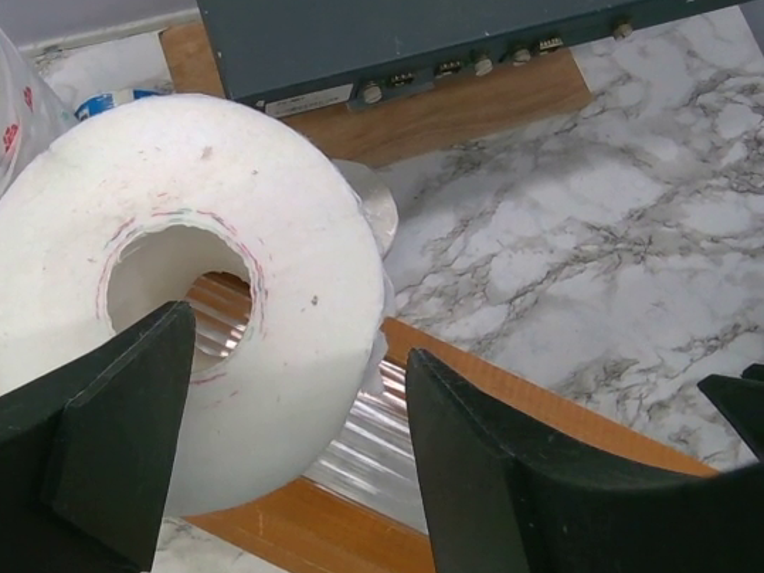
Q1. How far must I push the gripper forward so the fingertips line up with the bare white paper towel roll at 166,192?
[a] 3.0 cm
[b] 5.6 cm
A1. a

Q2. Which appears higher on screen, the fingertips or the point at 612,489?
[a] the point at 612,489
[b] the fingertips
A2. b

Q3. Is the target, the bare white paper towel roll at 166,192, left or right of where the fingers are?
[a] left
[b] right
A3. a

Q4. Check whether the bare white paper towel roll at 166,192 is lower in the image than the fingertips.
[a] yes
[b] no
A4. b

